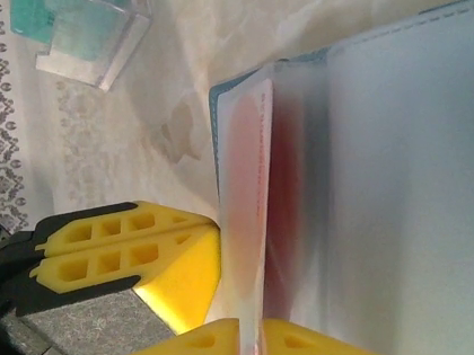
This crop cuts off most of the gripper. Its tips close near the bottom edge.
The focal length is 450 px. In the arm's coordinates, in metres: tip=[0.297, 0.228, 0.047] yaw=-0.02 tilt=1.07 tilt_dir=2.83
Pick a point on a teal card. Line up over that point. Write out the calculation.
Teal card: pixel (56, 7)
Going straight down, the gripper lands at: (352, 308)
Offset right in the image ≈ -0.183 m
Offset up in the image ≈ 0.093 m
Image right, in the arm's axes = (cos(yaw), sin(yaw)) = (cos(-0.02), sin(-0.02)) = (1.000, -0.020)
Image up, in the arm's axes = (-sin(yaw), cos(yaw)) = (0.020, 1.000)
Move = offset right × image right + offset up × image up = -0.183 × (1.000, -0.020) + 0.093 × (0.020, 1.000) = (-0.181, 0.097) m
Target = tip + move = (0.297, 0.228) + (-0.181, 0.097) = (0.116, 0.325) m
Length of the move = √((-0.181)² + 0.097²) = 0.205 m
Lined up before the move (within 0.02 m)? 0.205 ≥ 0.02, so no
